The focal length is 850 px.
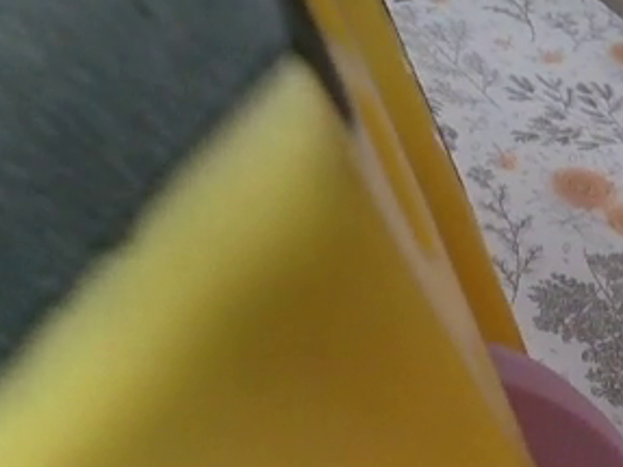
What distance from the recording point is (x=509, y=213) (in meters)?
0.502

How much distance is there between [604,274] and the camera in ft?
1.513

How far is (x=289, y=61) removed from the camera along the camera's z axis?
0.040m

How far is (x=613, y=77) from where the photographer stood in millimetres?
622

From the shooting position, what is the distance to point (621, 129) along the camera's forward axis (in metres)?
0.570

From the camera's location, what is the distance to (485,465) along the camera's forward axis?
54 mm

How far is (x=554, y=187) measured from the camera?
522 millimetres

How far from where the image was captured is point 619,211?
50.3cm
